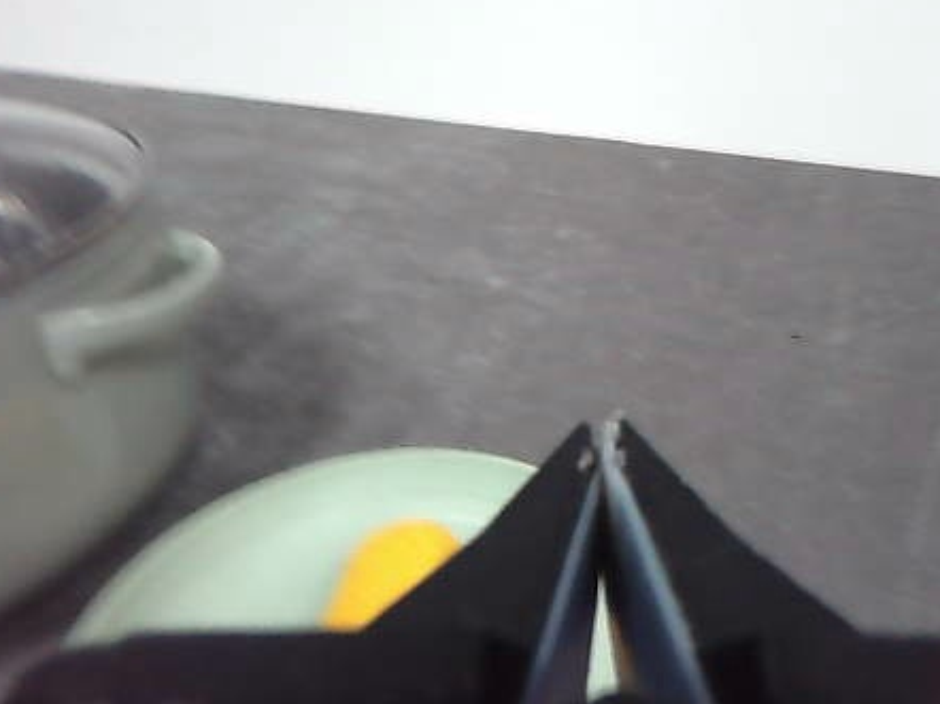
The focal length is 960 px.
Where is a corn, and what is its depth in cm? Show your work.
Location: (392, 571)
Endpoints: (324, 618), (436, 523)
Span in the image = sqrt((436 - 324)^2 + (618 - 523)^2) = 147 px
Actual span ≈ 4.9 cm
Distance from the camera = focal length * actual span / span in the image = 960 * 4.9 / 147 = 32.0 cm
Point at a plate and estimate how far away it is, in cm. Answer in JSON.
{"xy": [249, 551], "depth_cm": 37.5}
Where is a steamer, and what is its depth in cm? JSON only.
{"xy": [13, 394], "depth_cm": 31.2}
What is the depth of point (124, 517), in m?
0.37
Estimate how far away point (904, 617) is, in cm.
36.8
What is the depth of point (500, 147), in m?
0.82
